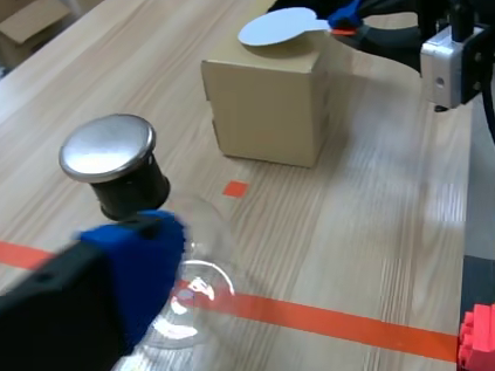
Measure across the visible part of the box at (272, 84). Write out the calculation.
Physical size ≈ 13.1 cm
Edges: (221, 40), (328, 131)
Size in the image = √((328 − 221)² + (131 − 40)²) = 140 px
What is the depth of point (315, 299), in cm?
34.4
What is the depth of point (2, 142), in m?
0.498
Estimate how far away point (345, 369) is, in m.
0.306
